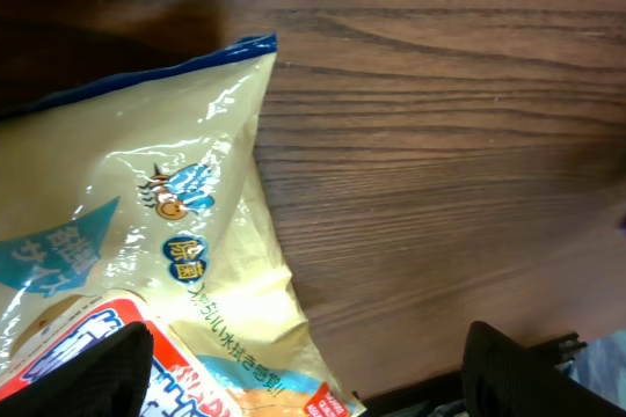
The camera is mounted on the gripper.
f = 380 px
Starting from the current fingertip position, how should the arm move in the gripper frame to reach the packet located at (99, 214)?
Left 0.052 m, up 0.028 m, forward 0.016 m
